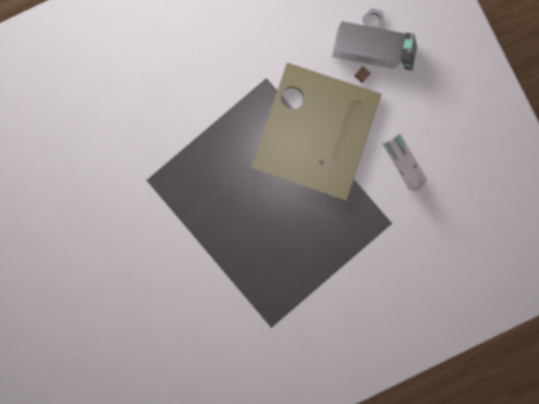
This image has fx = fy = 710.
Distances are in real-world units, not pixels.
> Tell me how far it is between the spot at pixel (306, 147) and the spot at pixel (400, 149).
15 cm.
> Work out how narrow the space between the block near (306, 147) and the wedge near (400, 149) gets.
3 cm.
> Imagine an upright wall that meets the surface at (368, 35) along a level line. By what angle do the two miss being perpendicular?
0 degrees.
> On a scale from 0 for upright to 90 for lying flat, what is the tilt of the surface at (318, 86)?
90 degrees.
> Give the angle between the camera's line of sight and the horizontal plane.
88 degrees.
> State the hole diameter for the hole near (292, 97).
4 cm.
